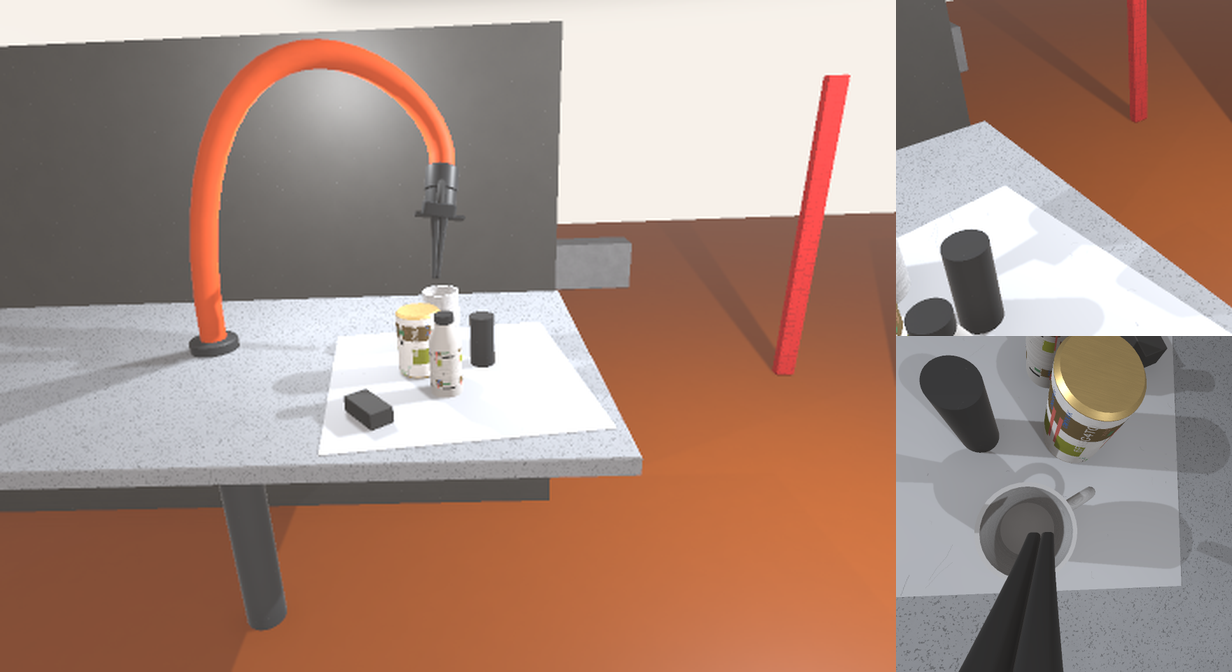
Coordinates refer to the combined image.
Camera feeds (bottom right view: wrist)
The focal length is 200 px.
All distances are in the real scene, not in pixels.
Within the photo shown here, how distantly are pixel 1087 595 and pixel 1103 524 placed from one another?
0.284ft

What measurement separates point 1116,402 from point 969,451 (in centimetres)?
16.9

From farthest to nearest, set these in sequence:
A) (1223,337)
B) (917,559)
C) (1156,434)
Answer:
(1223,337) → (1156,434) → (917,559)

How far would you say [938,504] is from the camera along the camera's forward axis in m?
0.218

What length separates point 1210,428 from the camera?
295 mm

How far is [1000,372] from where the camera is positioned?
24.5 centimetres

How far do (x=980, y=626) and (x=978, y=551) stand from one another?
13.9cm

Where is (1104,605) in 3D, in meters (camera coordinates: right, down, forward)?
(0.050, 0.123, 0.239)

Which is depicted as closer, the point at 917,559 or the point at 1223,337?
the point at 917,559

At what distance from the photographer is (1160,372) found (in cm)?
28.8

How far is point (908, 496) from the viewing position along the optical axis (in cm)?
21.3

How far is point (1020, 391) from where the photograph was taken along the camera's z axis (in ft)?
0.810

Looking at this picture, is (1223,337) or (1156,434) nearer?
(1156,434)

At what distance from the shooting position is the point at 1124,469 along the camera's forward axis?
10.28 inches

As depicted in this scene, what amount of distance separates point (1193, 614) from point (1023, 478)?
0.282m

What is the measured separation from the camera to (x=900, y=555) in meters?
0.207

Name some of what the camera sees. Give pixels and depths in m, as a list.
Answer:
- mug (1026, 523): 0.228 m
- can (1091, 394): 0.141 m
- cylinder (961, 400): 0.148 m

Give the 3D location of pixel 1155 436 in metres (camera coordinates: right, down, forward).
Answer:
(0.128, -0.095, 0.275)
